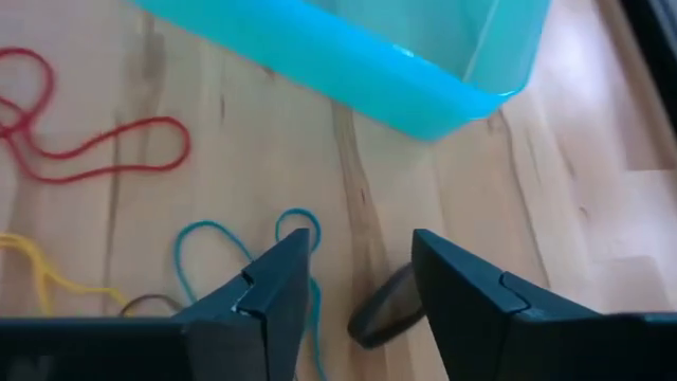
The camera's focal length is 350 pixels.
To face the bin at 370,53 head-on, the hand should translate 0.4 centimetres to the right and 5.8 centimetres up.
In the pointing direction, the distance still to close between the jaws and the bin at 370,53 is 6.8 centimetres.
